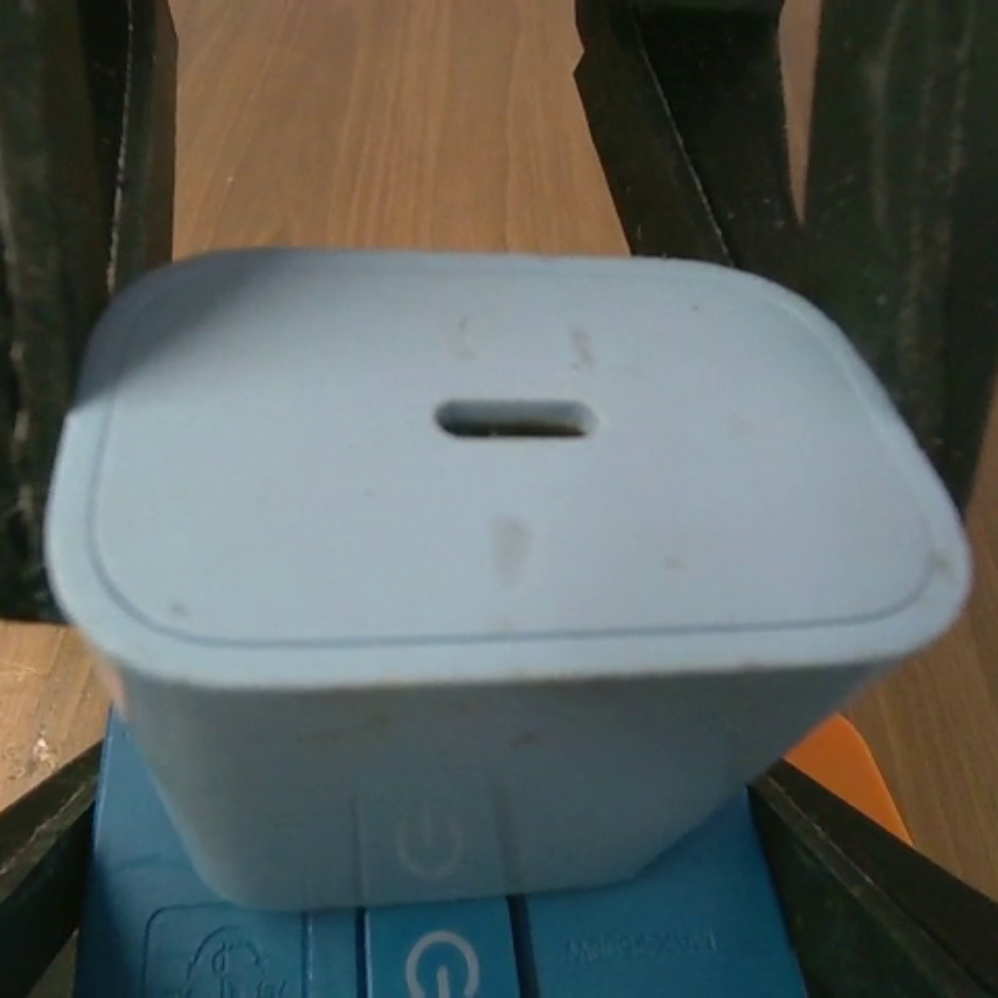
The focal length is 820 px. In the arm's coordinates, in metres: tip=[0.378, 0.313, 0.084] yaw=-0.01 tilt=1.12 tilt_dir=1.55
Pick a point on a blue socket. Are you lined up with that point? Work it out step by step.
Blue socket: at (445, 947)
Where the gripper would land if it went straight down: (429, 781)
Offset right in the image ≈ 0.001 m
Offset up in the image ≈ -0.022 m
Image right, in the arm's axes = (cos(yaw), sin(yaw)) = (cos(-0.01), sin(-0.01)) = (1.000, -0.010)
Image up, in the arm's axes = (-sin(yaw), cos(yaw)) = (0.010, 1.000)
Move = offset right · image right + offset up · image up = 0.001 · (1.000, -0.010) + (-0.022) · (0.010, 1.000) = (0.001, -0.022) m
New position = tip + move = (0.378, 0.313) + (0.001, -0.022) = (0.379, 0.291) m
Distance to move = √(0.001² + (-0.022)²) = 0.022 m
Lined up (within 0.02 m)? 0.022 ≥ 0.02, so no
